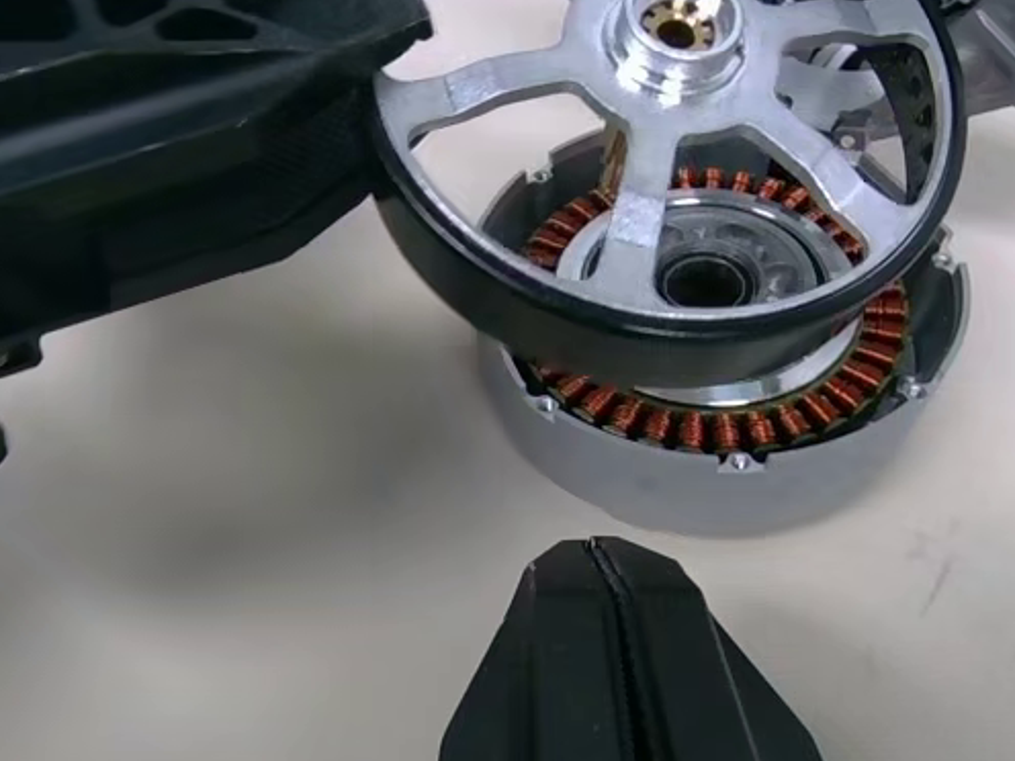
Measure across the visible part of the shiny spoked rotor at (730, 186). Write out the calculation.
True span ≈ 7.1 cm
Edge pixels: (389, 186), (952, 186)
Span in pixels = 952 - 389 = 563 px
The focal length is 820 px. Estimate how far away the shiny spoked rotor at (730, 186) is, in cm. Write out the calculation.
Distance from the camera = focal length * true span / span in pixels = 820 * 7.1 / 563 = 10.3 cm
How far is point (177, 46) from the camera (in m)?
0.080
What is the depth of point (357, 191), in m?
0.100
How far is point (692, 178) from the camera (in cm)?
17.2
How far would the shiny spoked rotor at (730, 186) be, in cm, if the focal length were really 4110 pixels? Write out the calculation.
Distance from the camera = focal length * true span / span in pixels = 4110 * 7.1 / 563 = 51.8 cm
